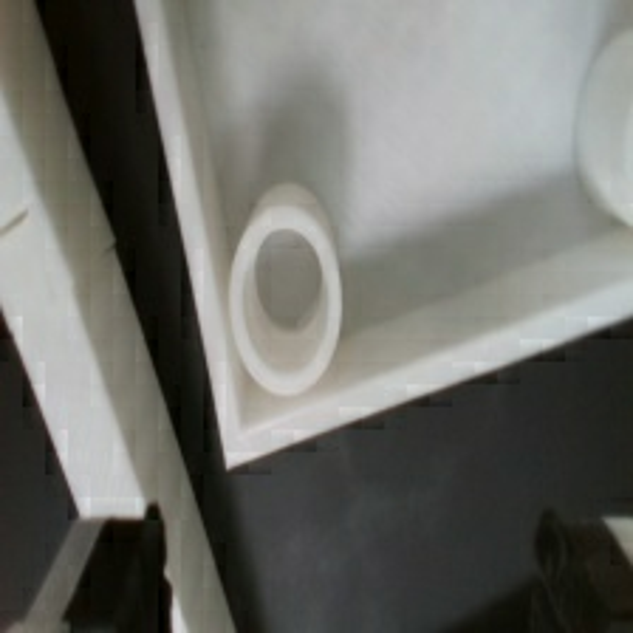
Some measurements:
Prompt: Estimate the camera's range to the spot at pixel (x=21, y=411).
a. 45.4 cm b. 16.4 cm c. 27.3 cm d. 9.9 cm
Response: b

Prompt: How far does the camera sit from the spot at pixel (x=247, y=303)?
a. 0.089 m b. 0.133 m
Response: b

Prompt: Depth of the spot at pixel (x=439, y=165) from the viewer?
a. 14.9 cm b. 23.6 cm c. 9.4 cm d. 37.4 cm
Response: a

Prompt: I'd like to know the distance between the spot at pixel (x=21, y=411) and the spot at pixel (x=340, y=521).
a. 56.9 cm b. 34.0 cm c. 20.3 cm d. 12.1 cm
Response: d

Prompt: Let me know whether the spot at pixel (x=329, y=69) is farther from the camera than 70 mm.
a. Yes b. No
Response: a

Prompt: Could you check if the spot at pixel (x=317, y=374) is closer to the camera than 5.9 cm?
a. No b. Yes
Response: a

